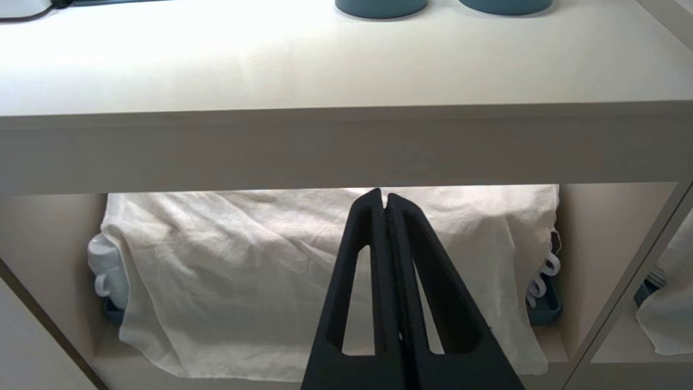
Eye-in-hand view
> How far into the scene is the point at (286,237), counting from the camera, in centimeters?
77.7 centimeters
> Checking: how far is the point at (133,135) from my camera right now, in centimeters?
46.9 centimeters
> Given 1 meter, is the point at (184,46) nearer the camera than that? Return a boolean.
true
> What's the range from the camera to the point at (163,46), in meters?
0.557 meters
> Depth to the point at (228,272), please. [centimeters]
78.9 centimeters
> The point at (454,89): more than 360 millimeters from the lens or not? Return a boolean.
true
